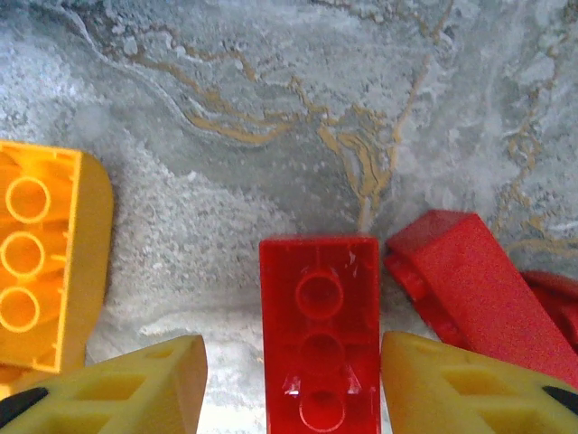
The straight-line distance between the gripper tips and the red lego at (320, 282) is 19 millimetres.
